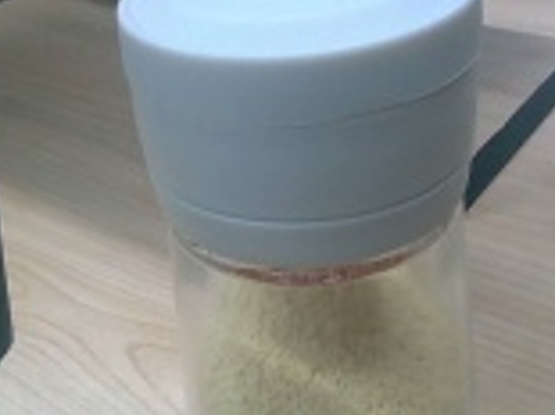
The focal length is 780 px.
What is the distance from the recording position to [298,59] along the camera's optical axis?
4.06 inches

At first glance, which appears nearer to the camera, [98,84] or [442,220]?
[442,220]

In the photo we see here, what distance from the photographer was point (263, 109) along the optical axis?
0.352 feet

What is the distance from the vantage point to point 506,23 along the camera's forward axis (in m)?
0.467

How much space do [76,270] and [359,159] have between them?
21.2 centimetres

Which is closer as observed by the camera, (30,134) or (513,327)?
(513,327)

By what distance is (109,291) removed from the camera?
0.291 metres

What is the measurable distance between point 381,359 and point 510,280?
152 millimetres

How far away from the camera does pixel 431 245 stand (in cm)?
13.4

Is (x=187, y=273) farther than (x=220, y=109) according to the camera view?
Yes

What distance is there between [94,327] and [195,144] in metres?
0.176

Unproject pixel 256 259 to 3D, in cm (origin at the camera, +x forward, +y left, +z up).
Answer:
(12.5, 0.3, -0.8)

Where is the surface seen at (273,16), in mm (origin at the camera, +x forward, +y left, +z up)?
(112, 0, 28)

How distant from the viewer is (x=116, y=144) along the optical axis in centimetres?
38.0

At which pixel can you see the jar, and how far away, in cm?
(320, 252), 12.2 cm

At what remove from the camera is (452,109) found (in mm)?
117

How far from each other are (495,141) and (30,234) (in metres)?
0.206

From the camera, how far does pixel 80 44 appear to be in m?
0.487
